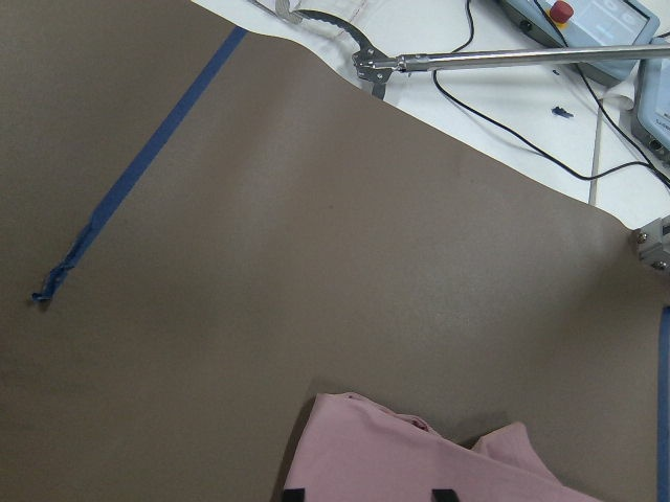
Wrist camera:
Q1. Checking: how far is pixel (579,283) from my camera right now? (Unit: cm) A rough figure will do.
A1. I'd estimate 38 cm.

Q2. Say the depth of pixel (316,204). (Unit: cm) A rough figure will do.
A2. Close to 33 cm.

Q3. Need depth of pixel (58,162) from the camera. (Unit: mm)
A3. Roughly 291 mm.

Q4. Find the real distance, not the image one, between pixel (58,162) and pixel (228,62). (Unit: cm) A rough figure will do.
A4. My estimate is 14 cm.

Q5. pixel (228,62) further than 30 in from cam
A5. no

